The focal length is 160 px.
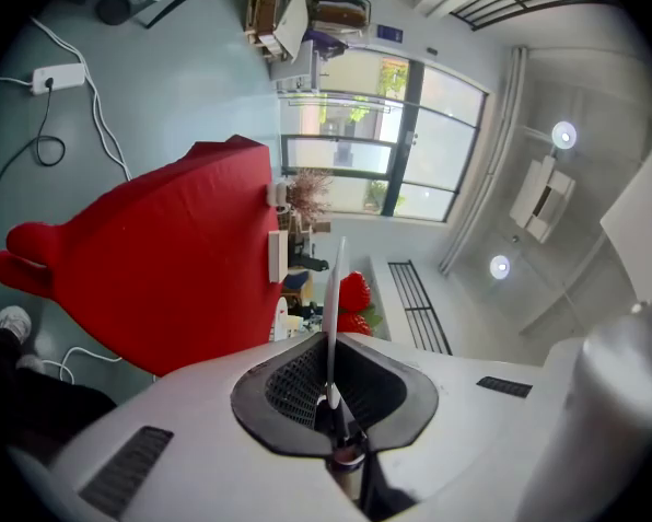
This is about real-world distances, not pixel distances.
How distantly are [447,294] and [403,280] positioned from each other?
4.309 ft

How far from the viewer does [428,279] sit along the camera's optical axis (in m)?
4.25

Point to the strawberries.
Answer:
[352,299]

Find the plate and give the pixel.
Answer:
(333,290)

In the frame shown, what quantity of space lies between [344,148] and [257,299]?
11.537ft

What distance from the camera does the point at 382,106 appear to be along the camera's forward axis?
2401 mm

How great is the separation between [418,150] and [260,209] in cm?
396.3

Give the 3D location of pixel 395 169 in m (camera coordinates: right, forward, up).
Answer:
(1.541, 3.189, 2.021)

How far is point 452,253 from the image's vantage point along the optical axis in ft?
13.27

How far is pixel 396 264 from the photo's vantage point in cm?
469.4

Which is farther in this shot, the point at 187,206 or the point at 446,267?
the point at 446,267

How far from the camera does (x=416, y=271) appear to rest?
4.42 meters

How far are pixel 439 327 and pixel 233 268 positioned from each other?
4.13m

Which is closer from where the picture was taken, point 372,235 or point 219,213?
point 219,213

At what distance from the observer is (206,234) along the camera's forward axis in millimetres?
283

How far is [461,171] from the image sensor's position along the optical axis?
122.86 inches

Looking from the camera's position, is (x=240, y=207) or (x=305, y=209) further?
(x=305, y=209)

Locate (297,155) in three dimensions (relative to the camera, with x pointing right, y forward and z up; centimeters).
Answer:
(-61.8, 309.4, 222.3)

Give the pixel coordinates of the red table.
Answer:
(158, 281)

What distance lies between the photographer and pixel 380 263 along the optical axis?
4.49 metres
